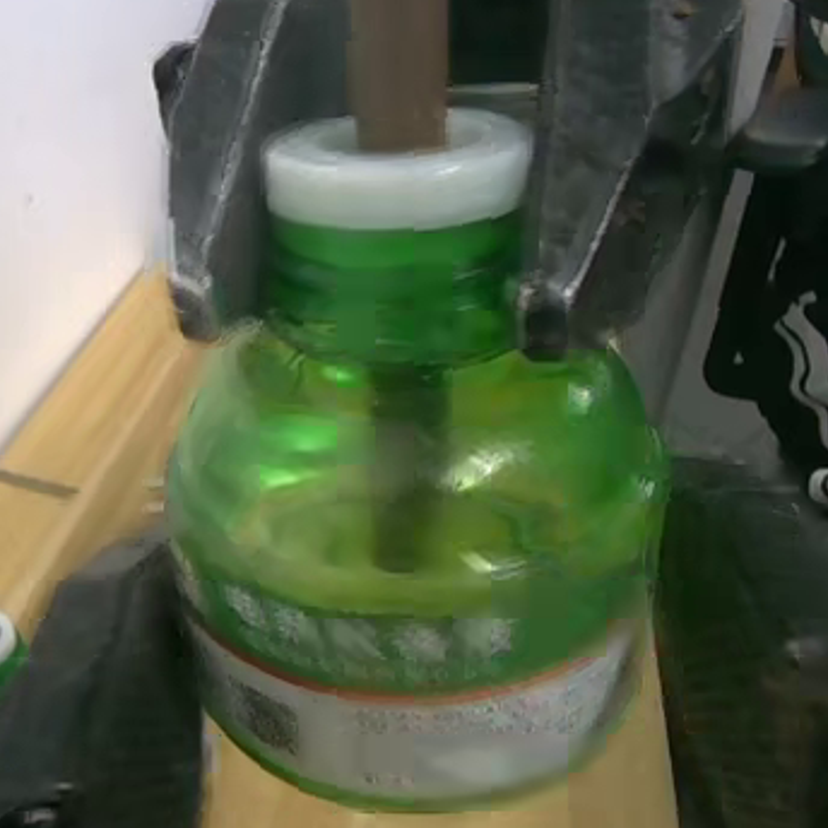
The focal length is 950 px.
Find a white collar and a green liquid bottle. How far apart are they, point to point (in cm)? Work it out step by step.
White collar: pixel (398, 174), depth ≈ 6.3 cm
Green liquid bottle: pixel (410, 586), depth ≈ 7.3 cm
Difference across the image ≈ 2.9 cm
Depth difference = 7.3 - 6.3 = 1.0 cm
Distance = √(difference across the image² + depth difference²) = √(2.9² + 1.0²) = 3.1 cm
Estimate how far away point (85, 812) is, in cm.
6.3
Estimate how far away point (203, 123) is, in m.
0.074
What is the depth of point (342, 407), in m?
0.073
